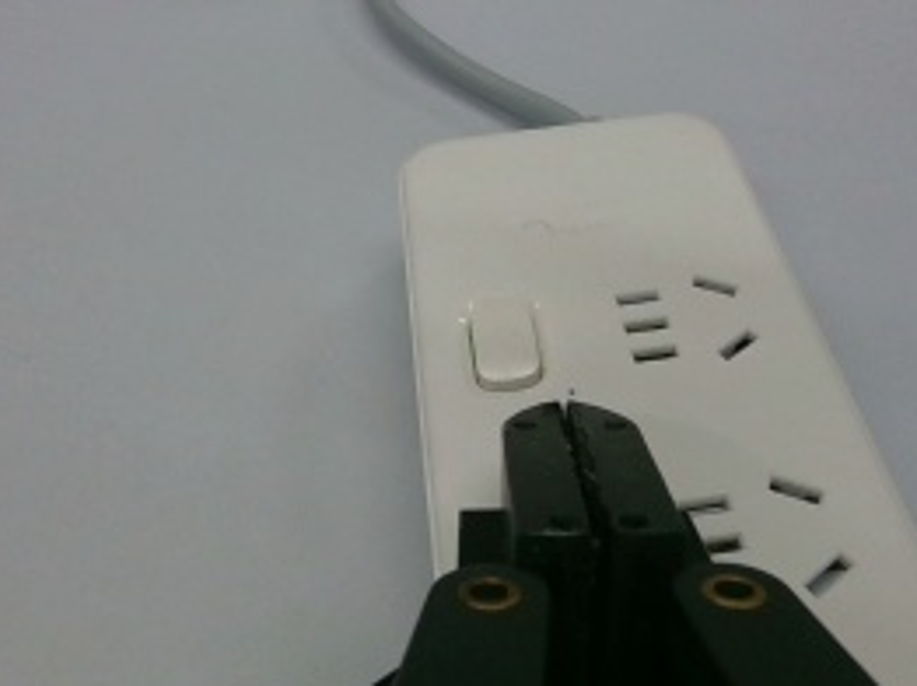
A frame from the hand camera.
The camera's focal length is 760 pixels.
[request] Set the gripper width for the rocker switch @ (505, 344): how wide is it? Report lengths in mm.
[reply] 11 mm
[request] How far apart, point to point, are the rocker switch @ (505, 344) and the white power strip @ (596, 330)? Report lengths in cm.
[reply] 1.6 cm
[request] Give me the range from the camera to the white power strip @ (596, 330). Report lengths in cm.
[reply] 13.3 cm
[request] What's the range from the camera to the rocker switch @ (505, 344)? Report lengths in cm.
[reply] 13.0 cm
